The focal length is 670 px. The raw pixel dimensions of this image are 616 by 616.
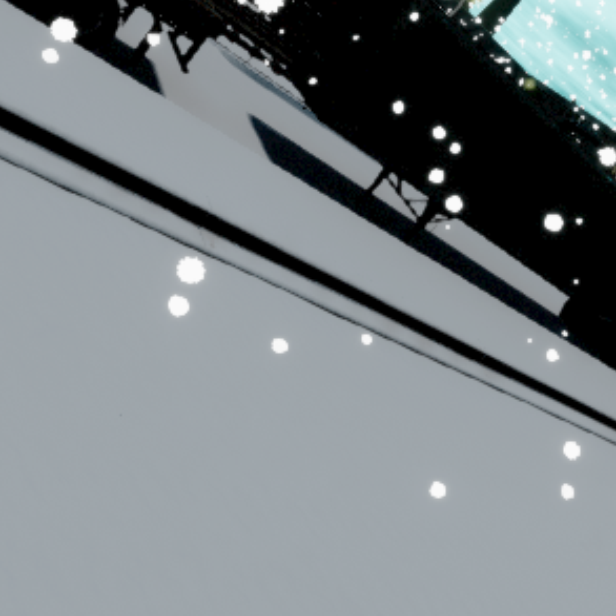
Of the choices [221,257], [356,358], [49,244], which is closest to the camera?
[49,244]

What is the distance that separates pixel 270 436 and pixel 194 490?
1.01m

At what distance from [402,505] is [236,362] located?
5.85 feet

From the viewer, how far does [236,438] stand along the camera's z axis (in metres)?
5.02

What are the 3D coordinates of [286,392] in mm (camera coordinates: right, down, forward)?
(-143, 657, 5969)

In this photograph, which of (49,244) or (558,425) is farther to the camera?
(558,425)

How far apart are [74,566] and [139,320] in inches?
82.2

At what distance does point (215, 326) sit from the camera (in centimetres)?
598

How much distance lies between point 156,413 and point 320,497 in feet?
4.46

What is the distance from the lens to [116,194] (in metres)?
6.42

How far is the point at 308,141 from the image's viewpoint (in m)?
15.8

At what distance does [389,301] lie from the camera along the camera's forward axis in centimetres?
872

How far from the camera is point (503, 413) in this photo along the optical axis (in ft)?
30.7

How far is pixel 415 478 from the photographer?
6314mm

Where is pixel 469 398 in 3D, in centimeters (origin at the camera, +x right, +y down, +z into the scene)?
(213, 112, 892)

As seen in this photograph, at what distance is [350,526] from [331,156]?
12.3m

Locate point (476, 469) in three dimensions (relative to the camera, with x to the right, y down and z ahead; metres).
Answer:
(1.79, 1.64, 7.33)

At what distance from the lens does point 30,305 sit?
15.2 feet

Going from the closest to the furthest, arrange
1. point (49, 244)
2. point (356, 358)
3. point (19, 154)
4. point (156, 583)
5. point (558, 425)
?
point (156, 583) < point (49, 244) < point (19, 154) < point (356, 358) < point (558, 425)

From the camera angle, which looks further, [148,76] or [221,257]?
[148,76]

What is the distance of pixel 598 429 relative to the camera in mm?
11814

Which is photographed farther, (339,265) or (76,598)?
(339,265)

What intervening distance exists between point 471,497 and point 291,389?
2.19 metres
